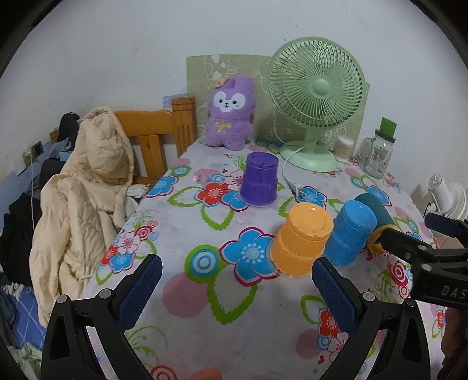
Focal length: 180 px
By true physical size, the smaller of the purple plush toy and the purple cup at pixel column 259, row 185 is the purple cup.
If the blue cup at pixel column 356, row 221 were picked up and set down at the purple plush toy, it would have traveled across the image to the left.
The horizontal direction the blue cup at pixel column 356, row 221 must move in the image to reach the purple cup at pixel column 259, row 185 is left.
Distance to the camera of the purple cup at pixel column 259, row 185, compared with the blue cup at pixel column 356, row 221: farther.
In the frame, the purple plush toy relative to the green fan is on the left.
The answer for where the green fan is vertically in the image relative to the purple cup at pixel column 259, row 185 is up.
